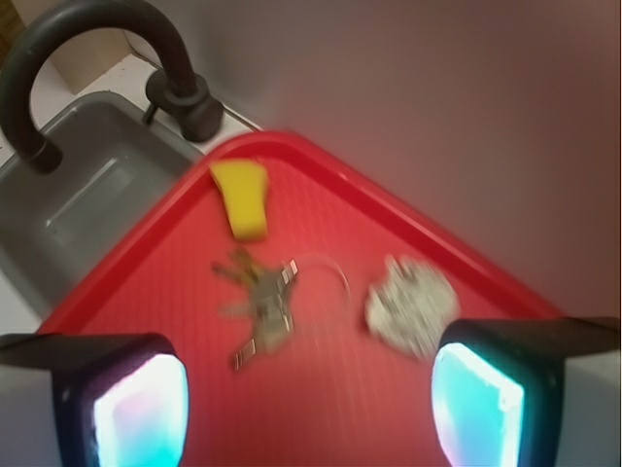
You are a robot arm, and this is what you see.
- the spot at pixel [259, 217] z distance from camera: 269 mm
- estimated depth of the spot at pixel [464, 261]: 253 mm
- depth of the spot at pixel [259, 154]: 307 mm
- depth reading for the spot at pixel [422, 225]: 263 mm
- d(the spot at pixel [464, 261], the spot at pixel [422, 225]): 43 mm
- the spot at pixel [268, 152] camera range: 306 mm
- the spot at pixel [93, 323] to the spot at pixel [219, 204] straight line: 142 mm
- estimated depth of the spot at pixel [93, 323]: 251 mm
